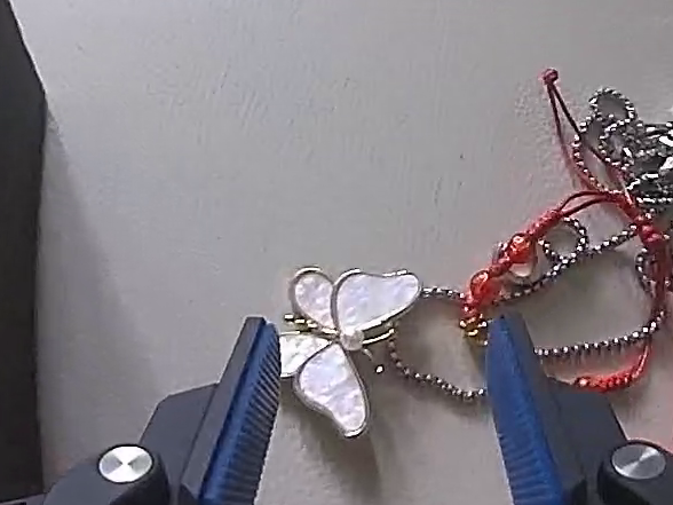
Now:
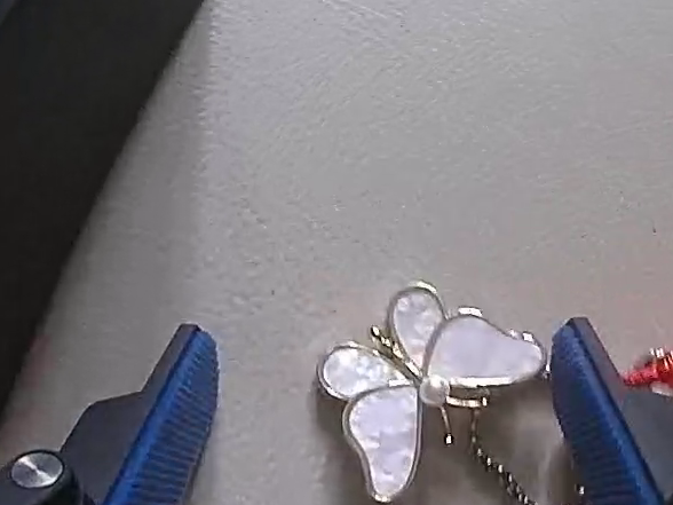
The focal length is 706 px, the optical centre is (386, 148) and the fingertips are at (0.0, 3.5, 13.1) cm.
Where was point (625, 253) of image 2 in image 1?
[447, 180]
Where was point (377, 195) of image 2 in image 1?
[243, 216]
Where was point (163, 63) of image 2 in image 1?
[38, 183]
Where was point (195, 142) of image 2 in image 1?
[86, 236]
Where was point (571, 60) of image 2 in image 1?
[348, 49]
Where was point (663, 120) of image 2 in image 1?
[435, 68]
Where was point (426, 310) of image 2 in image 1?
[318, 285]
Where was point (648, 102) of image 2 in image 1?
[419, 59]
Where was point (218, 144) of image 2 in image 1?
[104, 230]
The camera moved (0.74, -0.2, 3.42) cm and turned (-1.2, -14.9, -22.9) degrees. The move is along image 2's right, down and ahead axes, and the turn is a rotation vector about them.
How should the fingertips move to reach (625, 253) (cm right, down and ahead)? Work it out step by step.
In image 1: (447, 180)
Lens distortion: too large to triangulate
Depth by eye ≈ 14.0 cm
Right of the camera ≈ 5.0 cm
Down from the camera ≈ 2.2 cm
Offset = (right, down, depth) − fingertips = (5.0, 2.2, 14.0) − (0.0, 3.5, 13.1) = (5.0, -1.3, 0.9) cm
Would the fingertips close on that exact spot? maybe
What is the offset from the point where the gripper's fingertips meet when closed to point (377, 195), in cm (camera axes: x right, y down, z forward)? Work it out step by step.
In image 1: (243, 216)
Lens distortion: too large to triangulate
Depth by eye ≈ 14.0 cm
Right of the camera = (x − centre x) × depth ÷ focal length = (377 − 386) × 14.0 ÷ 706 = -0.2 cm
Down from the camera = (y − centre y) × depth ÷ focal length = (195 − 148) × 14.0 ÷ 706 = 0.9 cm
Offset = (right, down, depth) − fingertips = (-0.2, 0.9, 14.0) − (0.0, 3.5, 13.1) = (-0.2, -2.6, 0.9) cm
Would the fingertips close on that exact spot? no
